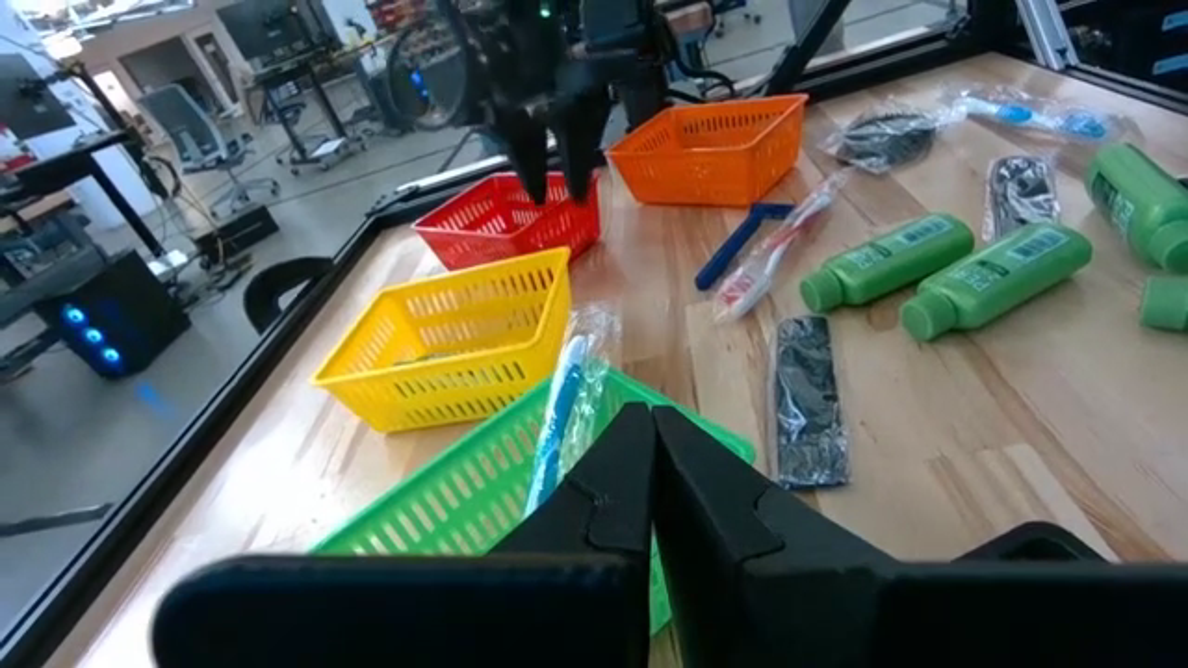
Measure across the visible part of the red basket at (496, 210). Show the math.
True size ≈ 16.7 cm
Opposite edges: (414, 225), (597, 212)
Size in the image = √((597 − 414)² + (225 − 212)²) = 183 px
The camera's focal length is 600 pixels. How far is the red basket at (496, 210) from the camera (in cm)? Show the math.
Depth = focal length × true size / size in the image = 600 × 16.7 / 183 = 54.8 cm
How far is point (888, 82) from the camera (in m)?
0.635
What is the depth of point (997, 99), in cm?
49.4
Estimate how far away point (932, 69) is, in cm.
63.0
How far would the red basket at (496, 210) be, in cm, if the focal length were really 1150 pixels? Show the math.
Depth = focal length × true size / size in the image = 1150 × 16.7 / 183 = 104.9 cm
